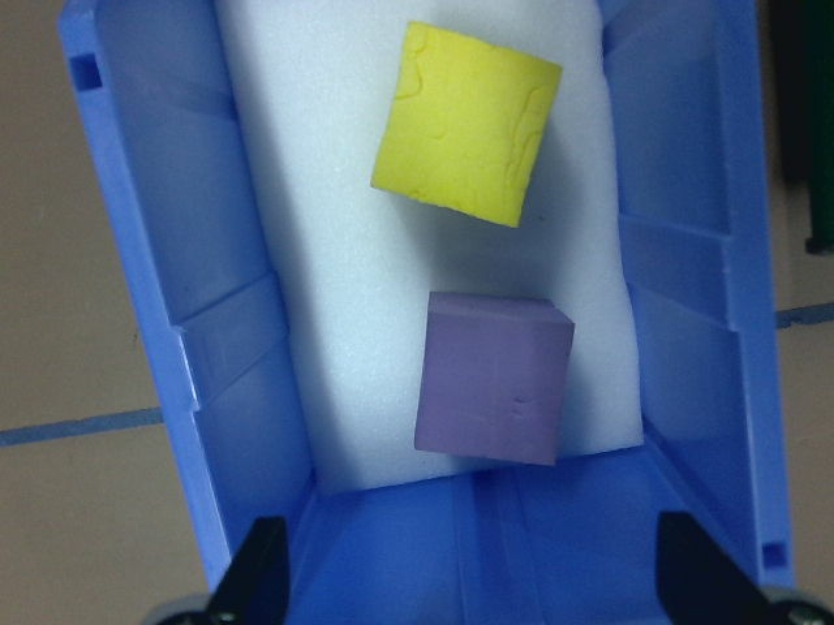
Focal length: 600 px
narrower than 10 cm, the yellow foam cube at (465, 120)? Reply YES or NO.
YES
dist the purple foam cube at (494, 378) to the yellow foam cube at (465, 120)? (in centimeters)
10.0 cm
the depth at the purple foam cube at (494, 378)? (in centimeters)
24.1 cm
